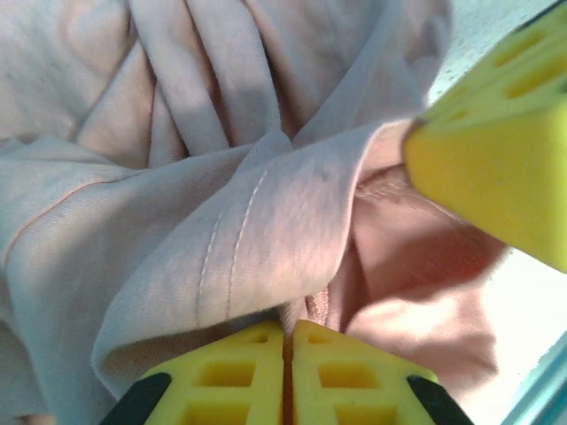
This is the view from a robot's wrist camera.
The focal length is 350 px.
How far from the camera would you say the point at <272, 353> is? Reply in plain English. The depth is 7.1 cm.
How far from the camera would you say the point at <367, 264> is? Reply in plain English. The depth is 11.5 cm.
How far from the camera would you say the point at <190, 322> is? Reply in plain English. The depth is 7.2 cm.
